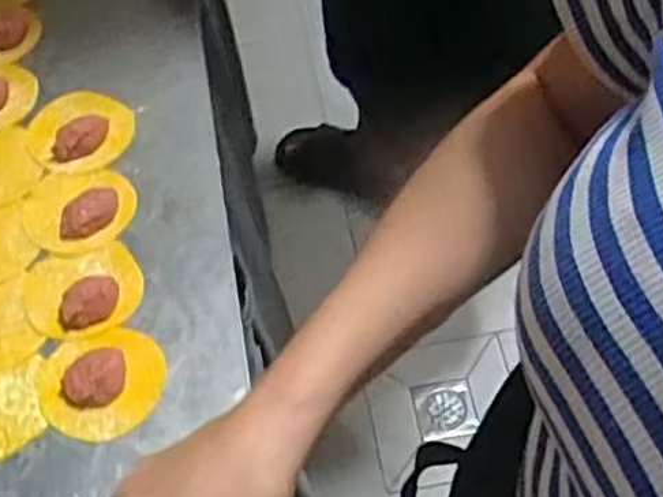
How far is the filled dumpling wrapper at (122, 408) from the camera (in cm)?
57.3
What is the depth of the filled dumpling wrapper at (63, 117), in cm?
68.5
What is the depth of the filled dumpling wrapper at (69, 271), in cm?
60.7
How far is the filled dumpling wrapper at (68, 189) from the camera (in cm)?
65.0
